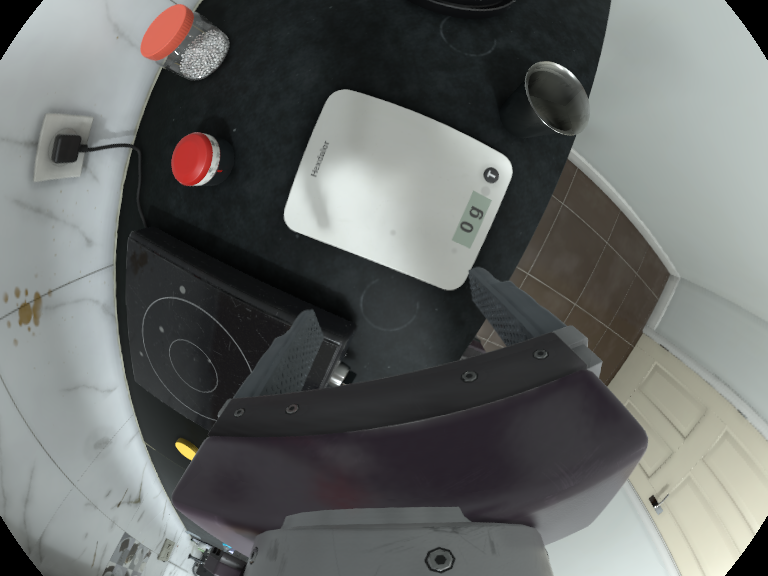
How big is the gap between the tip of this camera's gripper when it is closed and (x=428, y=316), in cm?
15.8

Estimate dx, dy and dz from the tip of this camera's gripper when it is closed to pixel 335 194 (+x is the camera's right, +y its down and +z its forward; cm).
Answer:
(-5.7, -11.1, 8.4)

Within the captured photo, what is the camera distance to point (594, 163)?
0.880 metres

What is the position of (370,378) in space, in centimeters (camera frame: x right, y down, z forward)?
(-1.9, 12.8, 36.6)

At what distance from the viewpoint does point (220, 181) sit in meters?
0.270

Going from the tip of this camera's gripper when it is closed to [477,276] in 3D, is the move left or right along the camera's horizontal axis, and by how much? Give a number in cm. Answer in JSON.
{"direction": "right", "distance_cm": 5.2}

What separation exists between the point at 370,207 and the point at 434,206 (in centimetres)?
6.8

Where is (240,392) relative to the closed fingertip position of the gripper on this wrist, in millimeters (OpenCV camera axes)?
(-70, 34, -83)

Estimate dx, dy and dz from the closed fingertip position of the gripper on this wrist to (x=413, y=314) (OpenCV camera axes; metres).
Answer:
(0.031, 0.021, 0.147)

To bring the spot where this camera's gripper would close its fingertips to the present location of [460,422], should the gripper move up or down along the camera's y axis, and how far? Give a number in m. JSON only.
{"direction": "down", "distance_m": 0.016}

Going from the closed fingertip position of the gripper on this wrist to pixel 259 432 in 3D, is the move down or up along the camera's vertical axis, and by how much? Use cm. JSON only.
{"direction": "down", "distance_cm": 2.8}

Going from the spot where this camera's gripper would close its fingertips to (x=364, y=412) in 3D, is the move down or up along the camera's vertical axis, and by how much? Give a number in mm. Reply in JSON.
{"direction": "down", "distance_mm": 19}

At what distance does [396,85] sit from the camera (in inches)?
9.57

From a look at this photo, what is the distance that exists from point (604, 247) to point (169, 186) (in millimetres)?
1759

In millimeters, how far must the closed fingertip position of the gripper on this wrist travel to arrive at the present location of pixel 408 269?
117

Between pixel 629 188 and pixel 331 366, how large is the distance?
4.714 ft

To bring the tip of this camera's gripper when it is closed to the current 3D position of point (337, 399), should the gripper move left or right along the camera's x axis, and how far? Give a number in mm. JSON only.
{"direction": "left", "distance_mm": 19}

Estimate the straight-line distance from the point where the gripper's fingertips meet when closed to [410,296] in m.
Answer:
0.142

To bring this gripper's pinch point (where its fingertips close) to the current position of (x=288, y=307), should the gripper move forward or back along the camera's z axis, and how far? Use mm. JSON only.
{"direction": "forward", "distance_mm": 100}

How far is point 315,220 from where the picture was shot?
27.9 cm
